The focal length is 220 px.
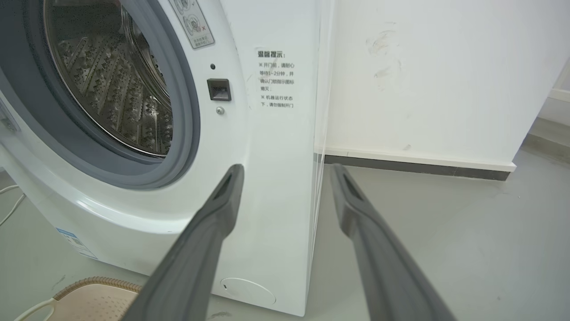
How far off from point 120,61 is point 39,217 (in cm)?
62.3

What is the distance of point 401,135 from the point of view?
31.39 inches

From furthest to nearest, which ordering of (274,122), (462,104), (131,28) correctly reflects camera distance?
(462,104) → (131,28) → (274,122)

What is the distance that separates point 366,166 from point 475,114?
397 mm

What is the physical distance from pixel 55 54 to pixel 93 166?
210 millimetres

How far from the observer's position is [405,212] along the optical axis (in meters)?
0.705

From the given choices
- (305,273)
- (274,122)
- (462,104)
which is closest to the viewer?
(274,122)

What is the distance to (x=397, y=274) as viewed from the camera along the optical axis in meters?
0.061

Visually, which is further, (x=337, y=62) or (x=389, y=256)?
(x=337, y=62)

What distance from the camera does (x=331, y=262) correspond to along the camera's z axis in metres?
0.574

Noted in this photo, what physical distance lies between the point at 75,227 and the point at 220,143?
0.466 meters

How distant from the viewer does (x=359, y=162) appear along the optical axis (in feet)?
2.967

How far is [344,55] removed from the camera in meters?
0.711

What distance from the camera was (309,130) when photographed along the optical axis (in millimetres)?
206

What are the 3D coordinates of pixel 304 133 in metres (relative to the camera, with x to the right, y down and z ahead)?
(0.020, -0.023, 0.209)

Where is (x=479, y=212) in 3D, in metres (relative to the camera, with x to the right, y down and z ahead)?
(0.636, 0.177, 0.687)

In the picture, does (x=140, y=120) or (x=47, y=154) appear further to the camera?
(x=140, y=120)

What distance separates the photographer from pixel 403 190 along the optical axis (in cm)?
78.9

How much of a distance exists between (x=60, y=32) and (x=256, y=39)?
1.561 ft

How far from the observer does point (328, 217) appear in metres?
0.701

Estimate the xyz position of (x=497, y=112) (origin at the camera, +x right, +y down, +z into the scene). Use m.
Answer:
(0.693, -0.146, 0.680)

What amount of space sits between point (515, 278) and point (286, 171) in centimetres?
69.6

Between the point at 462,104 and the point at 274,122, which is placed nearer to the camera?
the point at 274,122
